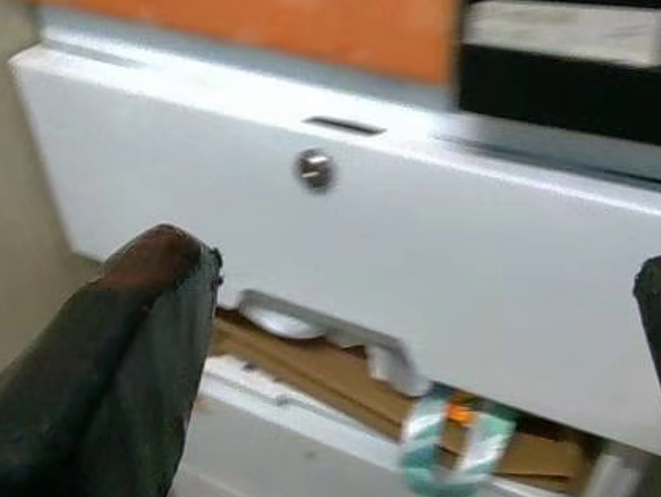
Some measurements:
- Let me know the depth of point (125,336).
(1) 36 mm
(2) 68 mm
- 2
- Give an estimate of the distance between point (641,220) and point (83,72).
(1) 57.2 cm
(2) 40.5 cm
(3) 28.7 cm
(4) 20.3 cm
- 3
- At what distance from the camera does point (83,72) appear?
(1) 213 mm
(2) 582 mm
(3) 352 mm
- 3
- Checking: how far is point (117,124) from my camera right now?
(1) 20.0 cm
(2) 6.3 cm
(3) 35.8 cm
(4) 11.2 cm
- 3
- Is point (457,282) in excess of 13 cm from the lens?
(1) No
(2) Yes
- 2
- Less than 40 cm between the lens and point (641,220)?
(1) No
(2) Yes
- 2
